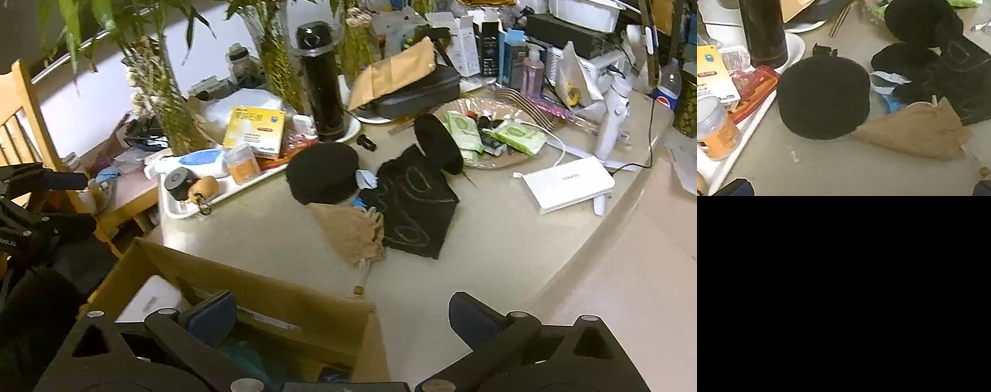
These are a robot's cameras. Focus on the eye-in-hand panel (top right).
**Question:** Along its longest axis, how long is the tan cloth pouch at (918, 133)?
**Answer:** 13.1 cm

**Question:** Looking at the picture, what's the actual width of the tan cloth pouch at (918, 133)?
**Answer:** 6.4 cm

